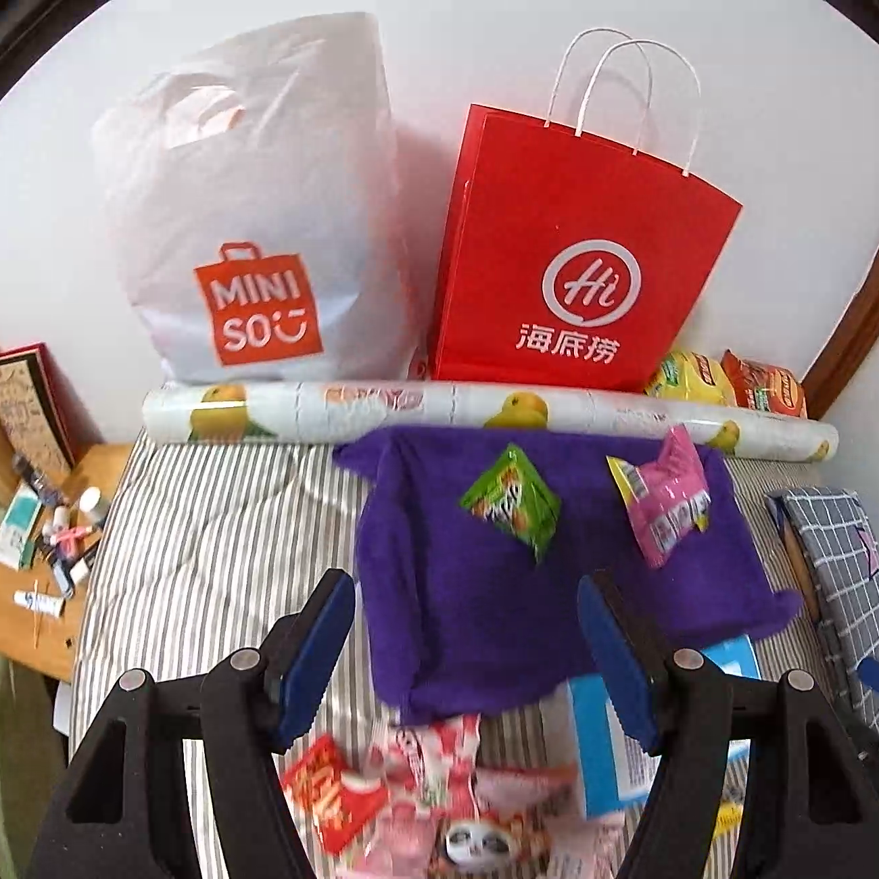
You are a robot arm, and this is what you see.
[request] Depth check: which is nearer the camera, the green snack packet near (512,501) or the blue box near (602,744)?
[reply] The blue box.
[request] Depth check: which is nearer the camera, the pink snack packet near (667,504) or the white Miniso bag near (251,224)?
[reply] The white Miniso bag.
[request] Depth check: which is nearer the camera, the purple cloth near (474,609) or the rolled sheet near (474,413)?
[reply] The purple cloth.
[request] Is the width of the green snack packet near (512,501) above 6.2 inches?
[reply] No.
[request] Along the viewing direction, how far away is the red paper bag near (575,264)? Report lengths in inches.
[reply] 11.2 inches.
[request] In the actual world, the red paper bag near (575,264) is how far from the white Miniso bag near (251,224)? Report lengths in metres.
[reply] 0.235 metres.
